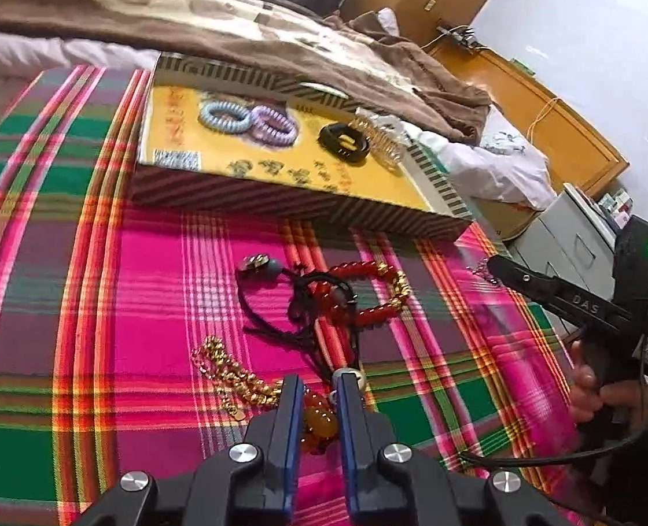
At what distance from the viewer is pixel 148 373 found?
148 millimetres

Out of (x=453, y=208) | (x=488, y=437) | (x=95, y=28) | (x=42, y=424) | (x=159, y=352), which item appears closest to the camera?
(x=42, y=424)

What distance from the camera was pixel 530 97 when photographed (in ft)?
4.68

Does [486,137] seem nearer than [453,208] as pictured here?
No

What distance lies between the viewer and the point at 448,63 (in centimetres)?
188.5

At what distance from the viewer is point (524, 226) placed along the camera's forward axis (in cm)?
109.9

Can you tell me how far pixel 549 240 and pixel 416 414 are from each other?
1.08 meters

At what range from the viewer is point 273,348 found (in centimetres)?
19.1

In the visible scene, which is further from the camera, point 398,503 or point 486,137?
point 486,137

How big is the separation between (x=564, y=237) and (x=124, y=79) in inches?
47.14

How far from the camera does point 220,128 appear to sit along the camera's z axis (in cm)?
30.6

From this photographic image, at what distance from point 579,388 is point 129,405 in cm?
31.4

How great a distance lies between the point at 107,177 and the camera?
0.708ft

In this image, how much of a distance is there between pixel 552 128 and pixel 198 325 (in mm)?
1738

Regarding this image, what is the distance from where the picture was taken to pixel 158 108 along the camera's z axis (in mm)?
298

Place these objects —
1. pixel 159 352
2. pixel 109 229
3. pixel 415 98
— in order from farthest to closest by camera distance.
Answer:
pixel 415 98
pixel 109 229
pixel 159 352

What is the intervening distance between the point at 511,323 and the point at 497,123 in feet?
4.12

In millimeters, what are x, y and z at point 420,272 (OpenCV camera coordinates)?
(86, 8, 307)

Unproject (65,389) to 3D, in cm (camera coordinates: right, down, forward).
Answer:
(-11.7, 5.5, 12.2)

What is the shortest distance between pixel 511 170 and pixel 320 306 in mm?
1082

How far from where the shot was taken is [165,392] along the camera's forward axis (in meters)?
0.15

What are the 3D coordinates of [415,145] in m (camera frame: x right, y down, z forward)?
(0.119, -0.155, 0.439)

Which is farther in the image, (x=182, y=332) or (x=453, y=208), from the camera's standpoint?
(x=453, y=208)
